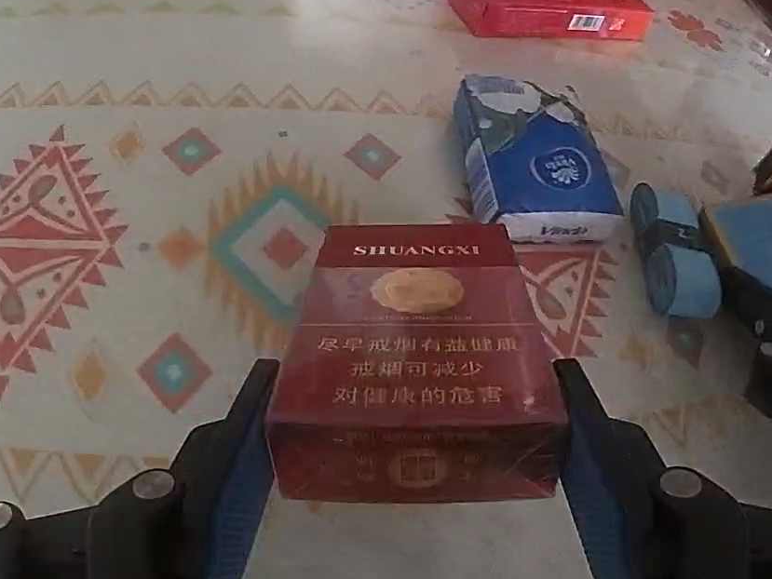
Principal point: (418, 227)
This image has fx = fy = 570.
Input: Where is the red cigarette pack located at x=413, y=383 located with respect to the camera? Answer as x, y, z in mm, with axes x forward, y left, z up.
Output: 107, 1, -31
